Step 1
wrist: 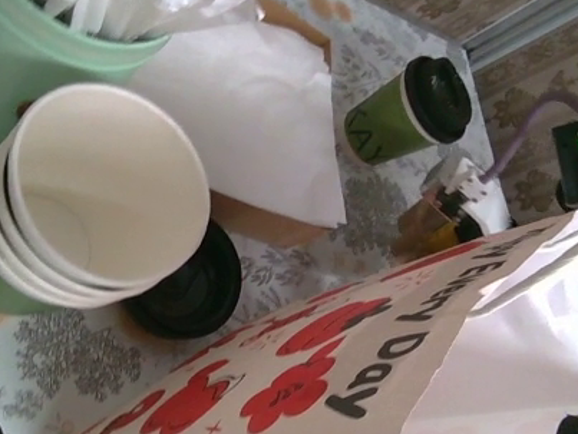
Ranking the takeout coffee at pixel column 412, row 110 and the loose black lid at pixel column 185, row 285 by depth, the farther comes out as the takeout coffee.
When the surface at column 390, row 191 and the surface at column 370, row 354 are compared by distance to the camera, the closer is the surface at column 370, row 354.
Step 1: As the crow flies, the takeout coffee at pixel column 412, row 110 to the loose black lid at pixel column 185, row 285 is 27.1 centimeters.
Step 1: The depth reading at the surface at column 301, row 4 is 63.7 centimeters.
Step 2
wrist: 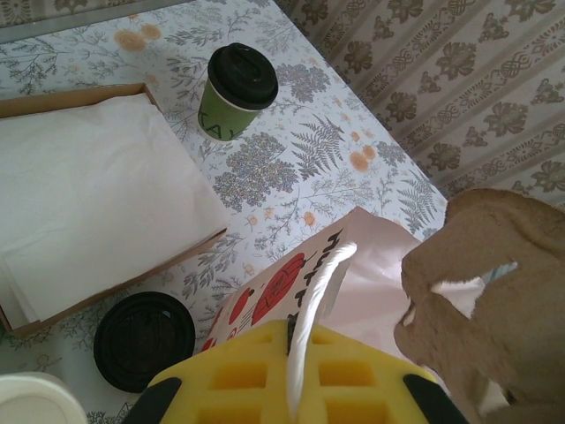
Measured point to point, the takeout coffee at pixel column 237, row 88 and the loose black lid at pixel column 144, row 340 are 28.3 centimeters apart.
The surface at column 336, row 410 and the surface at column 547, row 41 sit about 69.2 centimeters from each other.
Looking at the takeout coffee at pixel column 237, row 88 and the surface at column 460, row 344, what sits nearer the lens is the surface at column 460, row 344.
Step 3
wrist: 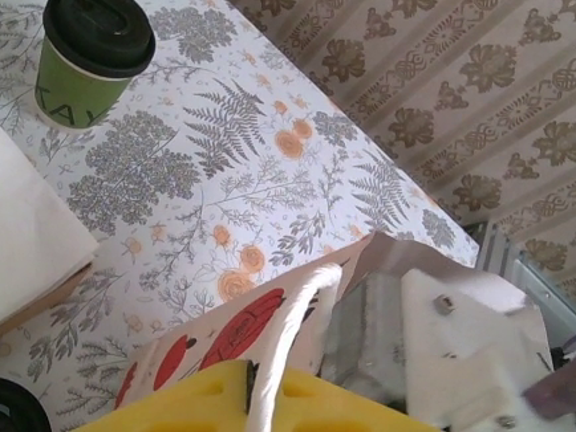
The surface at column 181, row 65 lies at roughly 58.6 centimeters from the camera.
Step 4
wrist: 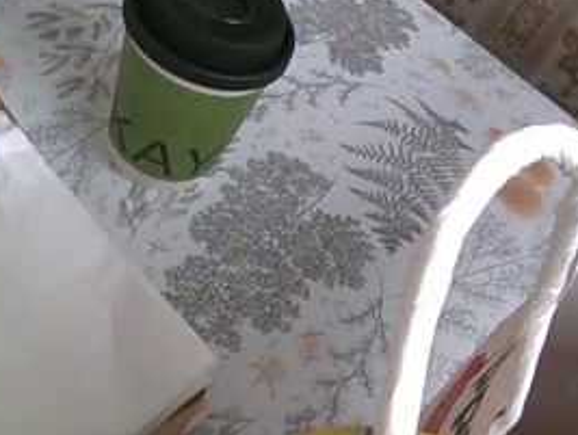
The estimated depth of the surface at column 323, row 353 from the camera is 46.6 centimeters.
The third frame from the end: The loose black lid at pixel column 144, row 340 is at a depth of 33.2 centimeters.
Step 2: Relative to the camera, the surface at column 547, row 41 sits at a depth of 53.4 centimeters.
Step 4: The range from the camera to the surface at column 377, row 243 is 53.0 centimeters.
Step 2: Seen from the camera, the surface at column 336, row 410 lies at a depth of 5.8 centimeters.
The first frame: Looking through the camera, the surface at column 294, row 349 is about 25.4 centimeters away.
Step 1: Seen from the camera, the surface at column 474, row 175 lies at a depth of 40.9 centimeters.
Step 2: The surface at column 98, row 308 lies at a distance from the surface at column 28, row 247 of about 8.7 centimeters.
